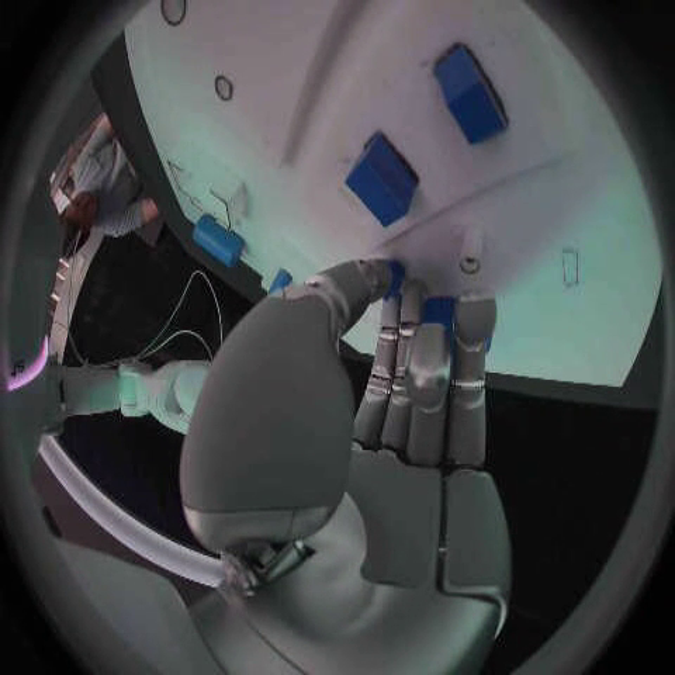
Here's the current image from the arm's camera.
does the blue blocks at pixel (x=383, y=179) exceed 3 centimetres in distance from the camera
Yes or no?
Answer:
Yes.
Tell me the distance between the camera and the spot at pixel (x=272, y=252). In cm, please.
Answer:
19 centimetres.
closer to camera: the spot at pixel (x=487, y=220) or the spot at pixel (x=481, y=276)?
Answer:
The spot at pixel (x=487, y=220).
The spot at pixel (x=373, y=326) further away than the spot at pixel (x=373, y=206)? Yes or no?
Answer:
Yes.
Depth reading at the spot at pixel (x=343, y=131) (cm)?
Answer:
6 centimetres.
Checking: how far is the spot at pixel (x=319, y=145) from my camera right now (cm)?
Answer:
7 centimetres.
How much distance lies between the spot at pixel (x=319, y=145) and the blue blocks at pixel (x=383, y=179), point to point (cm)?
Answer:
4 centimetres.
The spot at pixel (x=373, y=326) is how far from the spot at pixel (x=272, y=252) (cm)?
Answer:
14 centimetres.
